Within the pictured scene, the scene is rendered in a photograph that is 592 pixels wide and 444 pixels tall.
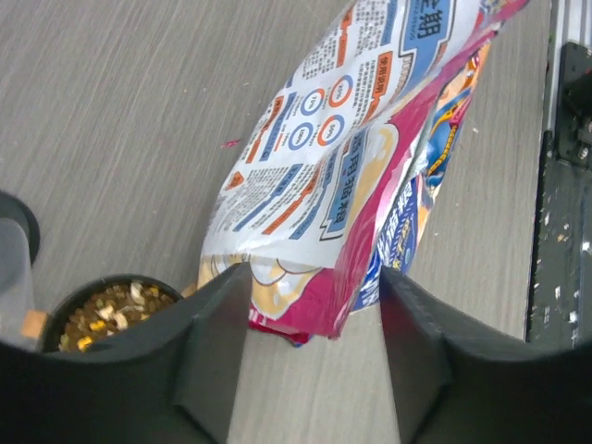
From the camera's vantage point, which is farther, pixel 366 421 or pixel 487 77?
pixel 487 77

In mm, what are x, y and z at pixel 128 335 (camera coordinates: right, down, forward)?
(-34, 23, 84)

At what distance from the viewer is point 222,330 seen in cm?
9.4

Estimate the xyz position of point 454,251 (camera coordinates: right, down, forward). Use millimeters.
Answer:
(189, 35, 464)

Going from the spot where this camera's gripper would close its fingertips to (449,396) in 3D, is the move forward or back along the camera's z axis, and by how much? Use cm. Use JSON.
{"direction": "back", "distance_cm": 9.1}

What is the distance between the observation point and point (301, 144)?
289 mm

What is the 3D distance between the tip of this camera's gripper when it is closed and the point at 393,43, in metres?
0.175

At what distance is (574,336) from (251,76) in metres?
0.499

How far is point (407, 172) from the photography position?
0.161 metres

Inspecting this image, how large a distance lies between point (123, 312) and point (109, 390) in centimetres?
33.6

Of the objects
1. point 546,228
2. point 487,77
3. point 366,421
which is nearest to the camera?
point 366,421

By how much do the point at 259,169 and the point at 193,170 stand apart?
155 millimetres

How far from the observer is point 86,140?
1.430ft

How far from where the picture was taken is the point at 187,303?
0.103 meters

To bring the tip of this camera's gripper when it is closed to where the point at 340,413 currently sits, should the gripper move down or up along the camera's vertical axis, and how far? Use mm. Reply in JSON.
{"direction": "down", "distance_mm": 175}

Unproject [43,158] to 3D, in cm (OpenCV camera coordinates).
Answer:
(-26.0, -6.5, 42.5)

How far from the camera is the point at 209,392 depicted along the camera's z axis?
8.4 centimetres

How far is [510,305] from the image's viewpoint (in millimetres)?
457

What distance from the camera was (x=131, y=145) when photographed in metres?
0.441

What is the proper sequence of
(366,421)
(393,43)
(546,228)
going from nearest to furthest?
1. (393,43)
2. (366,421)
3. (546,228)

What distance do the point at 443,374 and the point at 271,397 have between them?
368mm

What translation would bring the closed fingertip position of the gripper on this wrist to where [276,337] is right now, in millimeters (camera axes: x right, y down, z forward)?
(-26, 99, 261)

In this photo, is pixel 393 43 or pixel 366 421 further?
pixel 366 421

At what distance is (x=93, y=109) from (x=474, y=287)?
0.473 m

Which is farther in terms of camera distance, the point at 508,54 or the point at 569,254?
the point at 508,54

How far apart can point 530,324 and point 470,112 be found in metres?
0.279

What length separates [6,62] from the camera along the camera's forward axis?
1.462 feet
